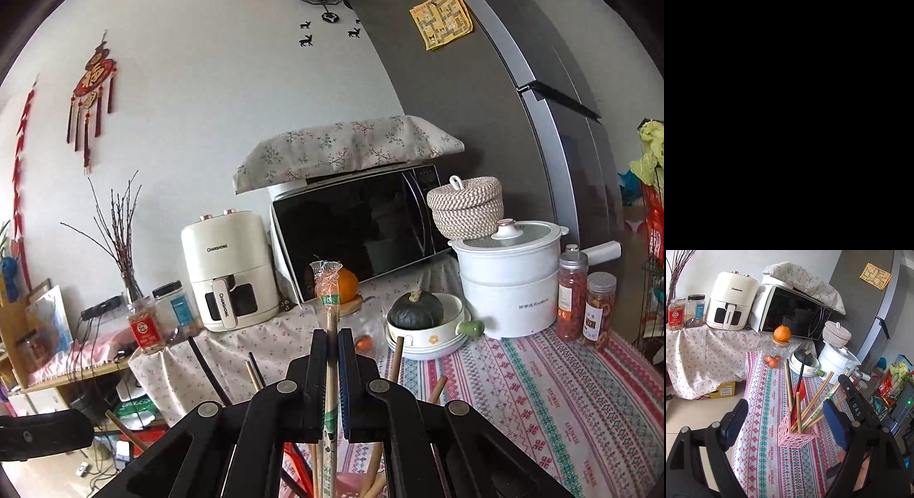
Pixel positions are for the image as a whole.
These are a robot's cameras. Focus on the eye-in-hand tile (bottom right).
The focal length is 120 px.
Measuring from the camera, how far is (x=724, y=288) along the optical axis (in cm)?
35.5

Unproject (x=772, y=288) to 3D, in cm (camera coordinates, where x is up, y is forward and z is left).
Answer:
(39.8, 43.7, 7.9)

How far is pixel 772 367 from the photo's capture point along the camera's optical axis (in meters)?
0.554

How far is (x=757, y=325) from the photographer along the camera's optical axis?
56.4 cm

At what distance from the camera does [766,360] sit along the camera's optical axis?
0.551 m

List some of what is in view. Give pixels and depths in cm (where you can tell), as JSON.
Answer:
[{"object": "pink lattice utensil holder", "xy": [797, 434], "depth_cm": 22.8}, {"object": "red spoon", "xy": [800, 390], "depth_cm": 25.4}, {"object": "wrapped chopsticks", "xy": [828, 397]}, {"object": "microwave", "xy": [796, 312], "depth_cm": 58.3}, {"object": "white pot", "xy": [838, 362], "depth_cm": 55.4}, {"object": "green squash", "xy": [807, 362]}]

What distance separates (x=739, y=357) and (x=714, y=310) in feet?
0.988

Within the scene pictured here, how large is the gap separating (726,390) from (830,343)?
0.661m

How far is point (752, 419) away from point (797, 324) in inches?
22.06

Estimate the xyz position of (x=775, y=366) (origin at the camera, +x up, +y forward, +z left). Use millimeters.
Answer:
(35, 556, 70)

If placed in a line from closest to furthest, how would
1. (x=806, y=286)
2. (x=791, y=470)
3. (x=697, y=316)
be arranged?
(x=791, y=470), (x=697, y=316), (x=806, y=286)

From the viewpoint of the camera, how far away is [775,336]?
0.506m

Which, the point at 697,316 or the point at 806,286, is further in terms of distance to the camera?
the point at 806,286

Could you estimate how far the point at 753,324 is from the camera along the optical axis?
582 millimetres

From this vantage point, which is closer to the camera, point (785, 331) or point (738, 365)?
point (785, 331)

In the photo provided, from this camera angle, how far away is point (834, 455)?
30.0 centimetres

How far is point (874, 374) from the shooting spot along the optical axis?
228.3 cm

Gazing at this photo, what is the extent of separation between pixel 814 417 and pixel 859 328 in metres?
0.765
